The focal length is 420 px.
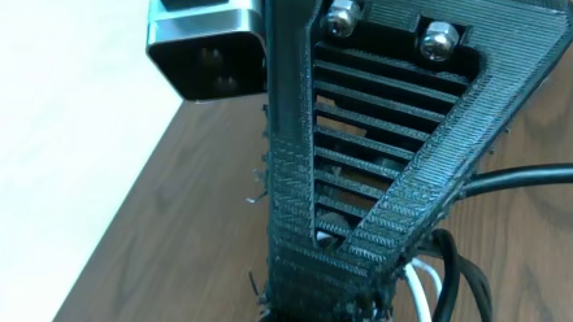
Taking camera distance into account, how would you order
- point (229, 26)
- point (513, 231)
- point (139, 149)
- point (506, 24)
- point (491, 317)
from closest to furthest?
point (506, 24), point (229, 26), point (491, 317), point (513, 231), point (139, 149)

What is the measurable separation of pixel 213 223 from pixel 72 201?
0.206m

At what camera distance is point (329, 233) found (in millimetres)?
86

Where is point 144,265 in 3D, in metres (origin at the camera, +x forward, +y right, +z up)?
(0.521, -0.171, -0.128)

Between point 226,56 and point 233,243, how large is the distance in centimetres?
34.6

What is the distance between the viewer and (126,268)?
1.756 ft

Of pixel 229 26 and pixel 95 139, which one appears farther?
pixel 95 139

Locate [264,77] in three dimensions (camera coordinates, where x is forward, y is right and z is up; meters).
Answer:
(0.168, -0.008, 0.033)

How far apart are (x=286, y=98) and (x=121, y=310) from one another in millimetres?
479

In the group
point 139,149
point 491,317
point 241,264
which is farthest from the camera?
point 139,149

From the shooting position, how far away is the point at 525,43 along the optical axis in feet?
0.258

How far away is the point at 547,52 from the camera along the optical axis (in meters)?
0.077

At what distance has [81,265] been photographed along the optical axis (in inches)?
22.72

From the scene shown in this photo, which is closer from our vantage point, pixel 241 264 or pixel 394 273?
pixel 394 273

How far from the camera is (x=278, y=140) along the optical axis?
0.090 m

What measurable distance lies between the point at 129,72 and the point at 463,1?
0.652 meters

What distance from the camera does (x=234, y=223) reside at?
495 mm

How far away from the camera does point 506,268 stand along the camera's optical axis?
1.044 feet

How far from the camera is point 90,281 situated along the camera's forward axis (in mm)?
551

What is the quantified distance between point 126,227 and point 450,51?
0.574 meters

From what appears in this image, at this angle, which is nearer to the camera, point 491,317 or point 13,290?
point 491,317

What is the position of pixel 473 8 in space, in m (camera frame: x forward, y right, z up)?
(0.082, 0.037, 0.030)

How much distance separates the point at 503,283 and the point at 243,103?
453mm
